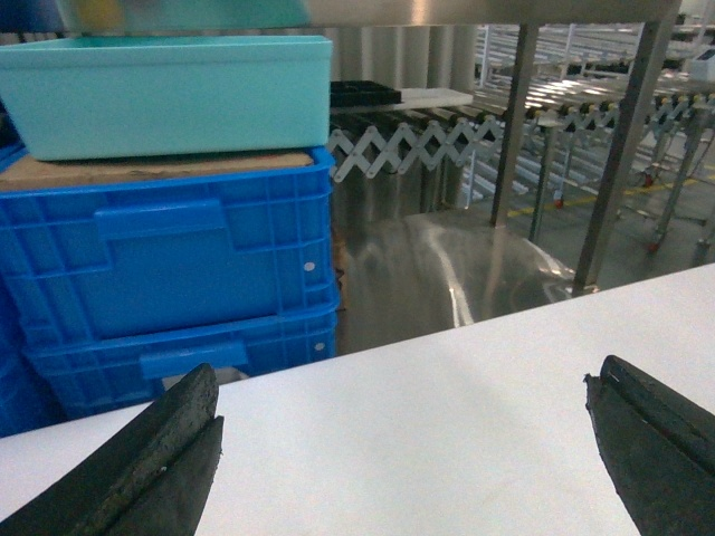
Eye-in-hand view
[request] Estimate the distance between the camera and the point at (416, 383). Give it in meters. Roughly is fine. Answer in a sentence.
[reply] The depth is 0.46 metres.
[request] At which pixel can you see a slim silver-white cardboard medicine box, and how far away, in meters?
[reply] I can't answer that: there isn't a slim silver-white cardboard medicine box in the photo.
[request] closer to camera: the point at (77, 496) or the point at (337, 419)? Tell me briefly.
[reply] The point at (77, 496), it seems.
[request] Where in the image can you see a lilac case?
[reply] I can't answer that: there isn't a lilac case in the photo.
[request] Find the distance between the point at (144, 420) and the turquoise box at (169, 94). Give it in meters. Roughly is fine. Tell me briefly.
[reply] Somewhere around 0.40 metres.
